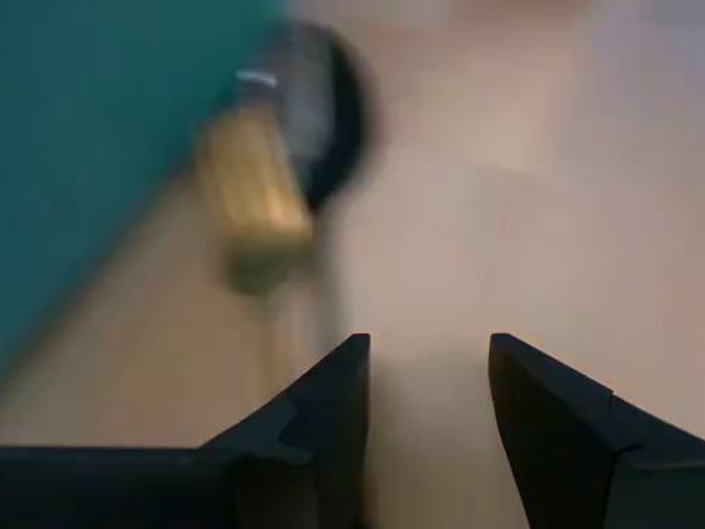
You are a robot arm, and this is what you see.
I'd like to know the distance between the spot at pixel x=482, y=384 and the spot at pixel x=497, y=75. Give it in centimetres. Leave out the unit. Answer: 9.5
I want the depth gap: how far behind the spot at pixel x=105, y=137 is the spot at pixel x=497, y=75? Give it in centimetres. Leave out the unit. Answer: 3.1
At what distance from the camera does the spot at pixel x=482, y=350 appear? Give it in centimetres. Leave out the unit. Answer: 10.4
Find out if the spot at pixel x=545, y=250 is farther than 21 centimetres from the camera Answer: Nope.
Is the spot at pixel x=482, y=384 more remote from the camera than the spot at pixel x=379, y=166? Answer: Nope.
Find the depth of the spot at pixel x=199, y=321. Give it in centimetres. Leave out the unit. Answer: 11.6
